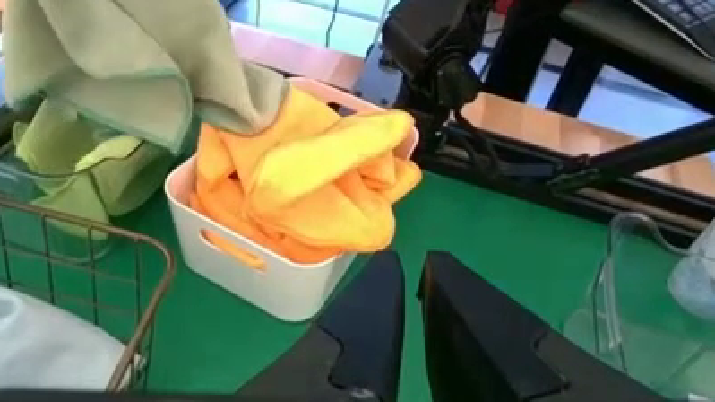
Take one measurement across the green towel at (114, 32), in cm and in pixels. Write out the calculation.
Actual size ≈ 19.9 cm
Opposite edges: (5, 0), (283, 83)
Size in pixels = √((283 − 5)² + (83 − 0)²) = 290 px
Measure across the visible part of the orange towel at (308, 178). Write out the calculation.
Actual size ≈ 16.0 cm
Opposite edges: (197, 154), (401, 198)
Size in pixels = √((401 − 197)² + (198 − 154)²) = 209 px
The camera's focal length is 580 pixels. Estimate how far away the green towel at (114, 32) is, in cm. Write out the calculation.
Distance from the camera = focal length × actual size ÷ size in pixels = 580 × 19.9 ÷ 290 = 39.8 cm
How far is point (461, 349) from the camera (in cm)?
7.6
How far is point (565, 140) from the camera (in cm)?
66.4
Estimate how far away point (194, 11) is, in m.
0.393
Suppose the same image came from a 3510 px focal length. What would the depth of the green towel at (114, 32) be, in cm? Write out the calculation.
Distance from the camera = focal length × actual size ÷ size in pixels = 3510 × 19.9 ÷ 290 = 240.9 cm
